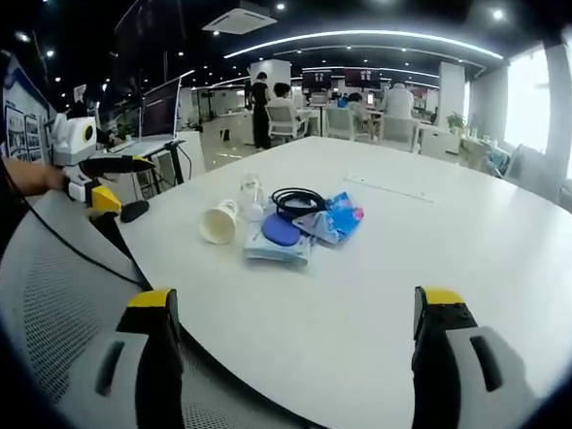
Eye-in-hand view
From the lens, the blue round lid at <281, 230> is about 38.2 cm away.
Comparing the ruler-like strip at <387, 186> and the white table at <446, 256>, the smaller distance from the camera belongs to the white table.
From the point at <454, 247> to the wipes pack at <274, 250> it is 36.1 cm.
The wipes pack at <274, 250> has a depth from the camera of 32.1 cm.
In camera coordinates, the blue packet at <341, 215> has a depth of 39.9 cm.
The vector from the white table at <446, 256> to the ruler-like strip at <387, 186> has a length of 31.6 cm.
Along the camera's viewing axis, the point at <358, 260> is 31.9 cm out.
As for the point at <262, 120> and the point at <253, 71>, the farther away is the point at <253, 71>.
